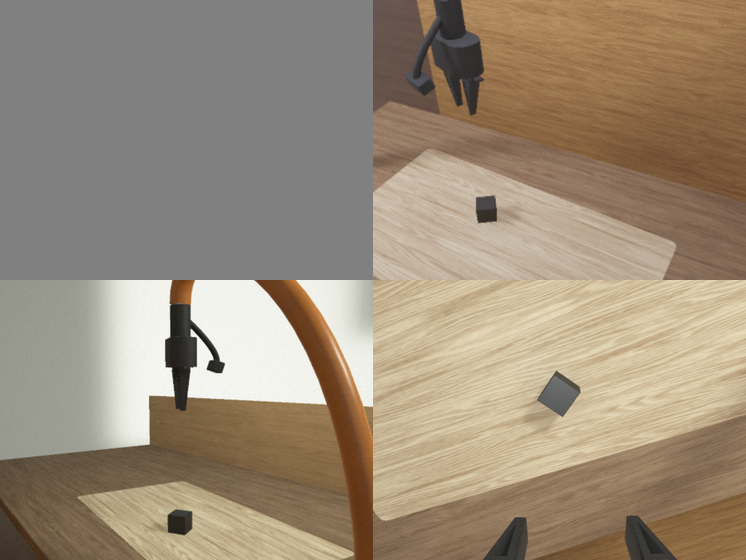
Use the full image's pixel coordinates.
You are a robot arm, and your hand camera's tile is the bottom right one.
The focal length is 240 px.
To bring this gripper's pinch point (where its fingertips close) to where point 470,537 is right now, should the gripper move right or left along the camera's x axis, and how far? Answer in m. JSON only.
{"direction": "left", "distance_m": 0.179}

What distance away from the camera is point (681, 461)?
0.392 m

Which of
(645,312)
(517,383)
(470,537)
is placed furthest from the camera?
(470,537)

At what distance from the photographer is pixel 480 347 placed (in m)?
0.351

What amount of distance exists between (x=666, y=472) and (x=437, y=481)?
0.396 meters

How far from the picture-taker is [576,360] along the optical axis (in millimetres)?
349

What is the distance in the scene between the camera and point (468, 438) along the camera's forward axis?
39.9 centimetres

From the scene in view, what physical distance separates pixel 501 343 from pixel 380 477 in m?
0.323

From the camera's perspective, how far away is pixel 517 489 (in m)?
0.426

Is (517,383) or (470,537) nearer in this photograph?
(517,383)

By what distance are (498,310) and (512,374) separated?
0.289 feet

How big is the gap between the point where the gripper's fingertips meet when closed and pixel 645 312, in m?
0.315

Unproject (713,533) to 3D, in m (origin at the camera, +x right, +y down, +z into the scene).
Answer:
(0.390, 0.287, 0.597)

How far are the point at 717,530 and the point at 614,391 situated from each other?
514 millimetres

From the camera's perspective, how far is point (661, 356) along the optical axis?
0.341 meters

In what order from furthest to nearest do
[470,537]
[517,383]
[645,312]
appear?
[470,537] > [517,383] > [645,312]

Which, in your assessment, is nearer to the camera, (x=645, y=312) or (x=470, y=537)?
(x=645, y=312)

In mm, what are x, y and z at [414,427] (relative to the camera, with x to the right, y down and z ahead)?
(-235, 12, 398)

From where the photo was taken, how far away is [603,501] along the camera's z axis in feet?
1.394

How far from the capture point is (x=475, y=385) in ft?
1.213

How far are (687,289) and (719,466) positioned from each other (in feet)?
0.924

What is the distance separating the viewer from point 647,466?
39.9 cm

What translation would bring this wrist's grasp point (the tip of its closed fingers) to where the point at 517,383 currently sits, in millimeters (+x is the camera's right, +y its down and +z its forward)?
(-71, -100, 266)

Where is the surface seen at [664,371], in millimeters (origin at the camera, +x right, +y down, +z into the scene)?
(155, -71, 347)

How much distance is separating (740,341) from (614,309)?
0.184m
